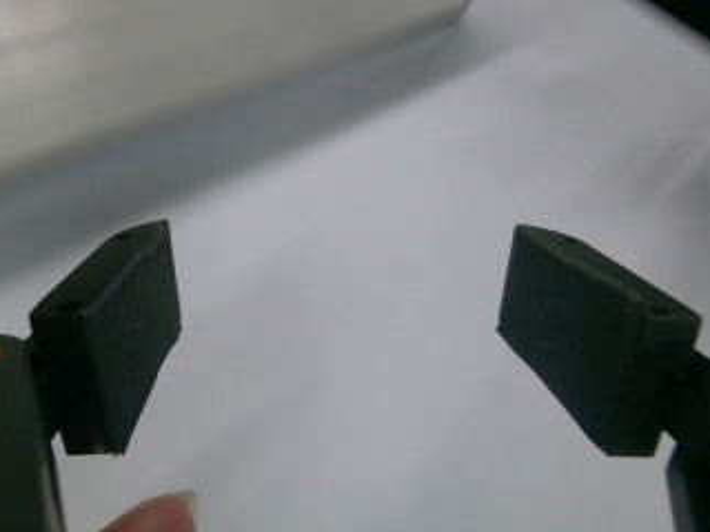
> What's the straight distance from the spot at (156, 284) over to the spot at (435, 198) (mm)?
The distance separating the spot at (156, 284) and the spot at (435, 198) is roughly 202 mm.
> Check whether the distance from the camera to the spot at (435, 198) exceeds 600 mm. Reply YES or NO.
NO.
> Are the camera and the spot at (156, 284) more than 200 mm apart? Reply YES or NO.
NO.
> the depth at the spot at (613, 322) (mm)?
The camera's distance to the spot at (613, 322) comes out to 83 mm.
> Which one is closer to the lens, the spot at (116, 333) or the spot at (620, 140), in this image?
Between the spot at (116, 333) and the spot at (620, 140), the one that comes first in depth is the spot at (116, 333).
